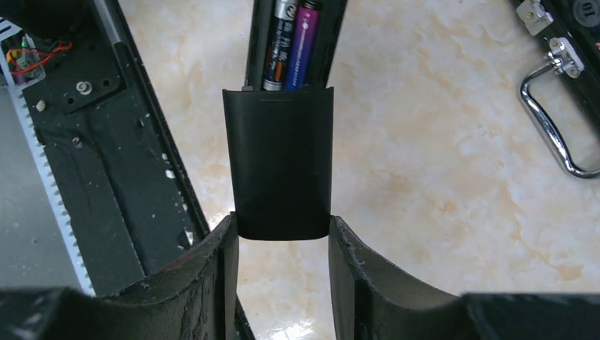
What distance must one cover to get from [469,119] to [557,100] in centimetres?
7.7

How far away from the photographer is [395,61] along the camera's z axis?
12.41 inches

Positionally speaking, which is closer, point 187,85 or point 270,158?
point 270,158

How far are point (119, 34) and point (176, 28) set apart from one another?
0.200 ft

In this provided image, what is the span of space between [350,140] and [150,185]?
0.196 m

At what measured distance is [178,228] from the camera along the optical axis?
0.319 m

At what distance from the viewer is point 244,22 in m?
0.331

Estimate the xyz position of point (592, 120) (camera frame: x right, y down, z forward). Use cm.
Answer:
(24.6, -4.2, 28.6)

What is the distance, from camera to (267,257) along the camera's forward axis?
1.027 ft

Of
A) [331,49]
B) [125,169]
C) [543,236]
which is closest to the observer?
[331,49]

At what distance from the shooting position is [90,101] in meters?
0.329

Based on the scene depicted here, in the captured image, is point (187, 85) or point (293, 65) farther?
point (187, 85)

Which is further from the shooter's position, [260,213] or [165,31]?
[165,31]

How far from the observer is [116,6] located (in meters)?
0.345

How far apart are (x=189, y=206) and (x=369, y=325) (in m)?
0.284

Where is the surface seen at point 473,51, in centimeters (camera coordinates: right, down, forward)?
(15.7, -10.7, 31.0)

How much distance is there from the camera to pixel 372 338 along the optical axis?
62 millimetres

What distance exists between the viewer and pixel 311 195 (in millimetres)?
132

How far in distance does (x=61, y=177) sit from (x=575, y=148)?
0.477 metres

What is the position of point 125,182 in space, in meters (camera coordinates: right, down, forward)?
(-0.170, 0.012, 0.326)

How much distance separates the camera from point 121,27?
0.343 metres

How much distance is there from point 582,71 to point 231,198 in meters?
0.309

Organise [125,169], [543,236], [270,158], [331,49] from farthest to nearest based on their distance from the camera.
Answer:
[125,169] → [543,236] → [331,49] → [270,158]
